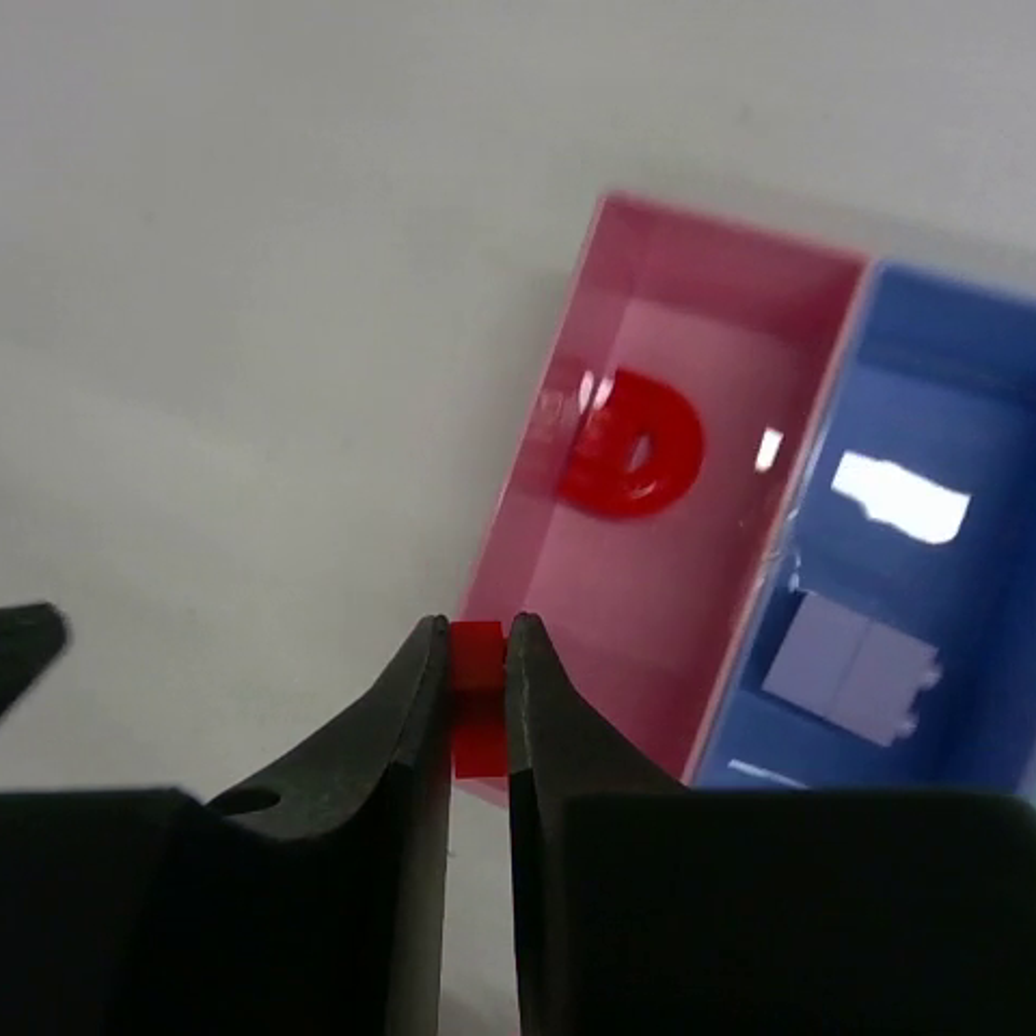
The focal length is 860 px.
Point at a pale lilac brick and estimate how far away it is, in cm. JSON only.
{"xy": [855, 665], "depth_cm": 24.3}
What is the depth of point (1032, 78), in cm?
27.3
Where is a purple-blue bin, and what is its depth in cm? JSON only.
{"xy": [1030, 465], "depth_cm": 26.3}
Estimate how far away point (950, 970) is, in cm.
3.0
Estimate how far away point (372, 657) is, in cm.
31.3
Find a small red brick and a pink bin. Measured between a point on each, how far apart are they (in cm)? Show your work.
Small red brick: at (478, 724), depth ≈ 12.8 cm
Pink bin: at (676, 583), depth ≈ 28.6 cm
Gap across the image ≈ 6.0 cm
Depth gap = 28.6 - 12.8 = 15.8 cm
Straight-line distance = √(gap across the image² + depth gap²) = √(6.0² + 15.8²) = 16.9 cm
